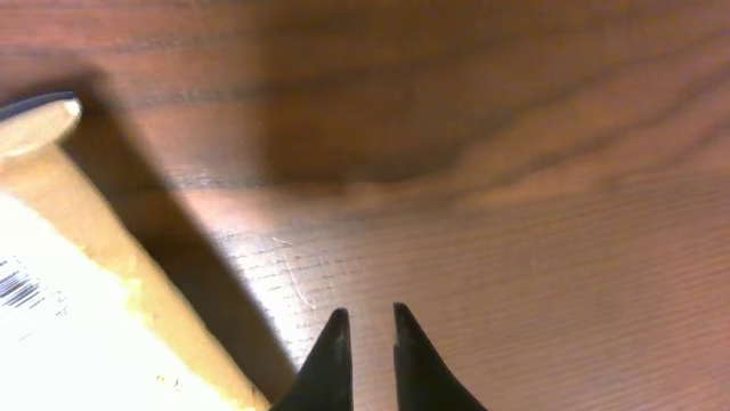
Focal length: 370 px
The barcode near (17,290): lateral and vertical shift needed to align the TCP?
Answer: left: 10.3cm, up: 0.2cm
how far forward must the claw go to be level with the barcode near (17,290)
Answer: 1.7cm
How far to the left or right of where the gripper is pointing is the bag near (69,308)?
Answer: left: 9.0cm
